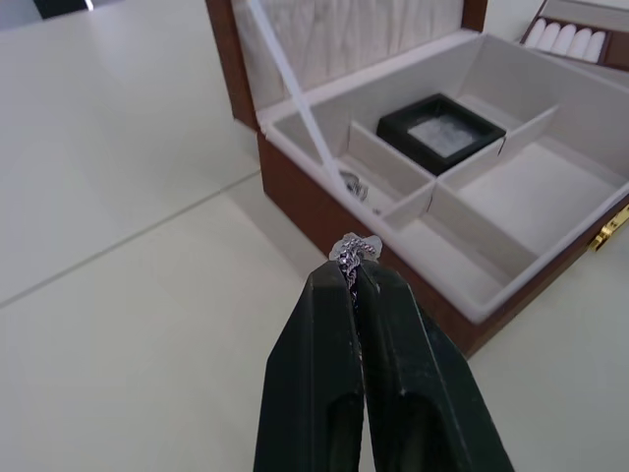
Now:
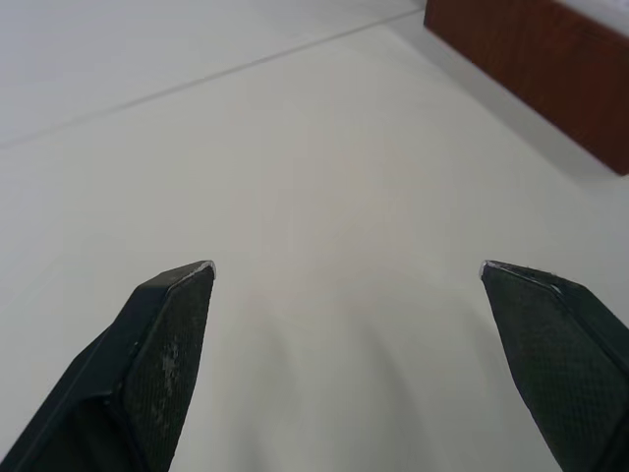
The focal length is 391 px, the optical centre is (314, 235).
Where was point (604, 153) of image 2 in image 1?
hidden
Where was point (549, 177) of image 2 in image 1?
hidden
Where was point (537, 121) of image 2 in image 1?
hidden
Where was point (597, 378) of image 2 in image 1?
on the gripper
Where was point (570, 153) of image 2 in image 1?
hidden
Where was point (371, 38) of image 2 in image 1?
[215, 206]
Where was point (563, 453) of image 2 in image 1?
on the gripper
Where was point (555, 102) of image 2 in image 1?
hidden
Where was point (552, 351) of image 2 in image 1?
on the gripper
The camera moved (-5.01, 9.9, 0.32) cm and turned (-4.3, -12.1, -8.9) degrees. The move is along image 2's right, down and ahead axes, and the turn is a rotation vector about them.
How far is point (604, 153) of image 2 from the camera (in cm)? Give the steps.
Match in image 1: hidden, so can't triangulate
Depth by eye ≈ 20.3 cm
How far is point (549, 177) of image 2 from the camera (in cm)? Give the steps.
Match in image 1: hidden, so can't triangulate
Depth by eye ≈ 20.7 cm
